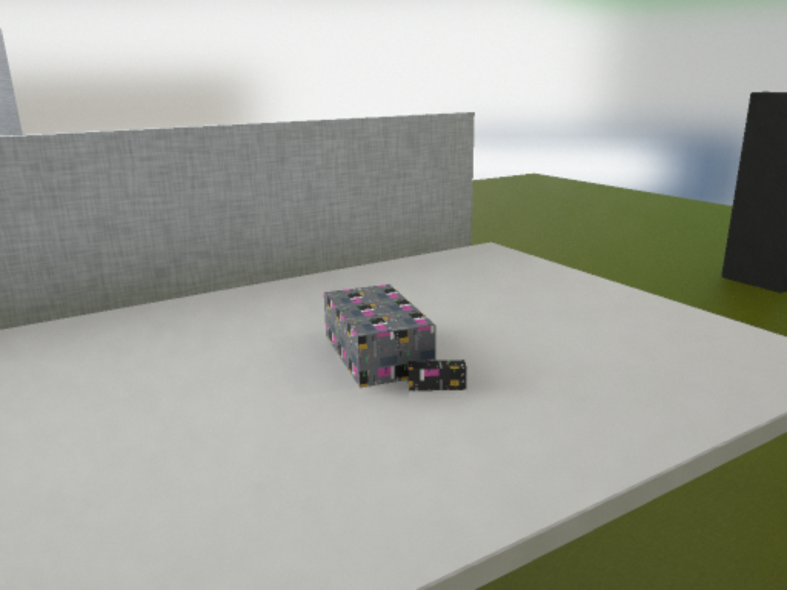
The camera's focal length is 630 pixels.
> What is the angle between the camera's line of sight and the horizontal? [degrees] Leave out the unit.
19
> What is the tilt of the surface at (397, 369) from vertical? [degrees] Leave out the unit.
0
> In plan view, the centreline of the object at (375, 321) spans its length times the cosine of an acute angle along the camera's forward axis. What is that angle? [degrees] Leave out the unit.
19
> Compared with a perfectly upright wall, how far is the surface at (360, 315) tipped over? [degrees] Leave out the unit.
90
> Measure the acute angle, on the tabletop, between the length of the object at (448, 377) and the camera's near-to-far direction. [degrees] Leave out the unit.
89
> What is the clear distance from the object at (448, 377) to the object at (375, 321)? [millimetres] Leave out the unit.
8
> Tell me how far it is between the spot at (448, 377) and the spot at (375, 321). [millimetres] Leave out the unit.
121
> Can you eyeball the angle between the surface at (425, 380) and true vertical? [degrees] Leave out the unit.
0
